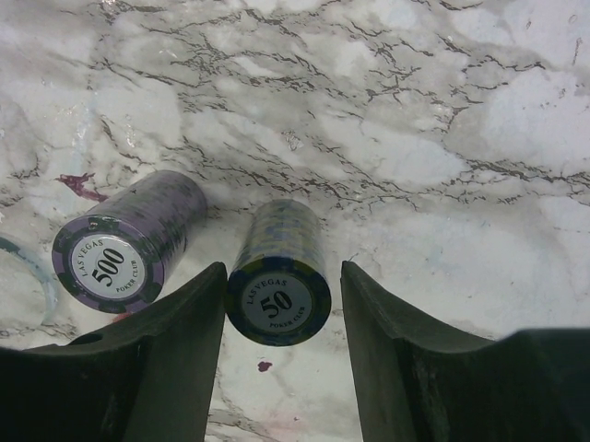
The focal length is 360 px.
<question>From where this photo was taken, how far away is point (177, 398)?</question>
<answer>8.9 cm</answer>
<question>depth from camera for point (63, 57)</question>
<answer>16.4 cm</answer>
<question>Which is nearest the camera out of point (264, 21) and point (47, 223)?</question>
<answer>point (264, 21)</answer>
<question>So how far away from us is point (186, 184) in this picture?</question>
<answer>17.7 cm</answer>
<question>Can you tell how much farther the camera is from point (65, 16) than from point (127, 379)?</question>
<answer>9.4 cm</answer>
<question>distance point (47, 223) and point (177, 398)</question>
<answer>15.5 cm</answer>
